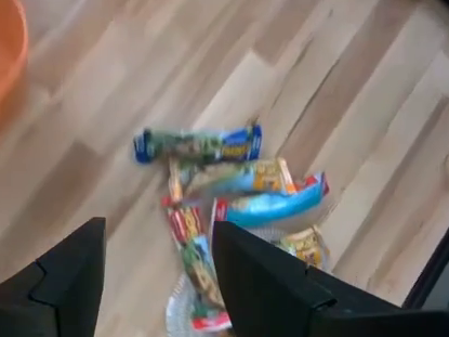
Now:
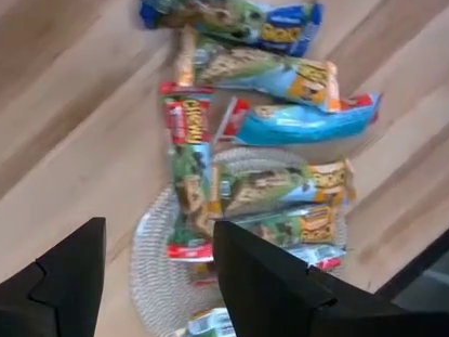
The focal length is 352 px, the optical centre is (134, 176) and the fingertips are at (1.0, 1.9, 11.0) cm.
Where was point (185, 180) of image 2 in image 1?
[193, 266]
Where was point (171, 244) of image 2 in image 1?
[194, 318]
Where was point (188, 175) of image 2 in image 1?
[194, 262]
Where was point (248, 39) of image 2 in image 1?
[214, 158]
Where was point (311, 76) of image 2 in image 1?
[266, 172]
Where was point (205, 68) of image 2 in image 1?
[189, 185]
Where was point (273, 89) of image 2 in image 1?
[241, 186]
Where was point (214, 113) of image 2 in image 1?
[204, 213]
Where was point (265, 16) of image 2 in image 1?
[221, 142]
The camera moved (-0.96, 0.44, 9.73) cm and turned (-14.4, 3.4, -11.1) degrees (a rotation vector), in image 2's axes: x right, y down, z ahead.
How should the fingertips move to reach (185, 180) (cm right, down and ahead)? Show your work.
Match in image 1: (193, 266)
Lens distortion: small
Corrected for the turn = (193, 266) rotated by (14.4, -3.4, 11.1) degrees = (161, 183)
Shift in x = 161 − 185 = -24 px
Pixels from centre = 161 − 134 = 27 px
Depth = (focal length × move right − pixels from centre × move ahead) ÷ shift = (352 × (-0.96) − 27 × 9.73) ÷ (-24) = (-337.92 − 262.71) ÷ (-24) = -600.63 ÷ (-24) = 25.0 cm
Right of the camera = (x − centre x) × depth ÷ focal length = (185 − 134) × 25.0 ÷ 352 = 3.6 cm
Down from the camera = (y − centre y) × depth ÷ focal length = (180 − 176) × 25.0 ÷ 352 = 0.3 cm
Offset = (right, down, depth) − fingertips = (3.6, 0.3, 25.0) − (1.0, 1.9, 11.0) = (2.6, -1.6, 14.0) cm
Between the fingers? no
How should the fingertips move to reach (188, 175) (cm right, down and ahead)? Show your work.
Match in image 1: (194, 262)
Lens distortion: small
Corrected for the turn = (194, 262) rotated by (14.4, -3.4, 11.1) degrees = (163, 180)
Shift in x = 163 − 188 = -25 px
Pixels from centre = 163 − 134 = 29 px
Depth = (focal length × move right − pixels from centre × move ahead) ÷ shift = (352 × (-0.96) − 29 × 9.73) ÷ (-25) = (-337.92 − 282.17) ÷ (-25) = -620.09 ÷ (-25) = 24.8 cm
Right of the camera = (x − centre x) × depth ÷ focal length = (188 − 134) × 24.8 ÷ 352 = 3.8 cm
Down from the camera = (y − centre y) × depth ÷ focal length = (175 − 176) × 24.8 ÷ 352 = -0.1 cm
Offset = (right, down, depth) − fingertips = (3.8, -0.1, 24.8) − (1.0, 1.9, 11.0) = (2.8, -2.0, 13.8) cm
Between the fingers? no
